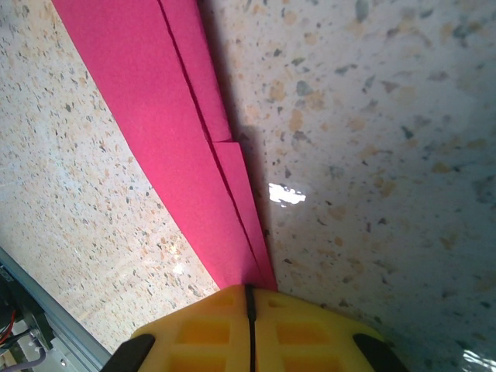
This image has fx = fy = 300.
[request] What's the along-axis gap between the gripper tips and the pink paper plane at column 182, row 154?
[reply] 1.3 cm
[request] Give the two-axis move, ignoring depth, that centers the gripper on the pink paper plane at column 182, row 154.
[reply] Left by 2.0 cm, then up by 4.3 cm
